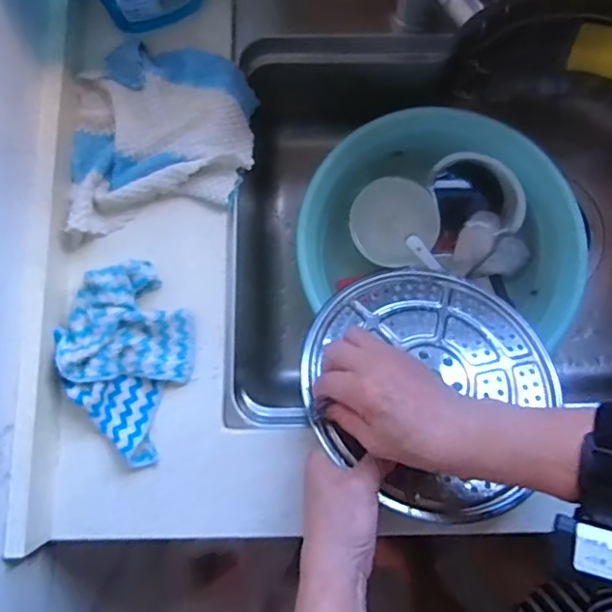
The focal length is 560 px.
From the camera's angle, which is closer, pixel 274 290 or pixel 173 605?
pixel 274 290

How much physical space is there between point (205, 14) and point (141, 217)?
8.49 inches

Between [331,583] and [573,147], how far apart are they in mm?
644

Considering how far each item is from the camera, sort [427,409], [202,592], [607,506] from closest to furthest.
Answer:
[607,506]
[427,409]
[202,592]

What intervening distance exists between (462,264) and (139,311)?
1.254 feet

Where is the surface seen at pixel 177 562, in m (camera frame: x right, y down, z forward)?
(-0.179, 0.355, 0.838)

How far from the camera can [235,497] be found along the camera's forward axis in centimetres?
50.8

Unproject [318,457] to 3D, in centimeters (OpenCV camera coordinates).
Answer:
(1.1, 11.8, 46.1)

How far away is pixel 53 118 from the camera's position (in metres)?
0.49

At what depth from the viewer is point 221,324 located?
1.707ft

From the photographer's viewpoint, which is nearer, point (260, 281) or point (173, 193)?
point (173, 193)

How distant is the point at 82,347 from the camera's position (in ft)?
1.59

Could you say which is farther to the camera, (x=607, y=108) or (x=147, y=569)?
(x=147, y=569)

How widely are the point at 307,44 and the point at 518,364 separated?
388 mm

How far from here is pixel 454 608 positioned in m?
1.05

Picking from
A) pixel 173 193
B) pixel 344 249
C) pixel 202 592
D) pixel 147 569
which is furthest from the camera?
pixel 202 592

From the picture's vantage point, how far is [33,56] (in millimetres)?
465

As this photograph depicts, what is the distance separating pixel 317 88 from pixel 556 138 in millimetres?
348

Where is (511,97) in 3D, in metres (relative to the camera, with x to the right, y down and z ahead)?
(0.260, -0.265, 0.668)

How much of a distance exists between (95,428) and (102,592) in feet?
0.92

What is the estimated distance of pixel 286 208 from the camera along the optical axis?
0.73m

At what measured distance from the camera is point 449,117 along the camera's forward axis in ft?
2.07

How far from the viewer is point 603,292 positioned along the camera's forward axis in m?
0.73
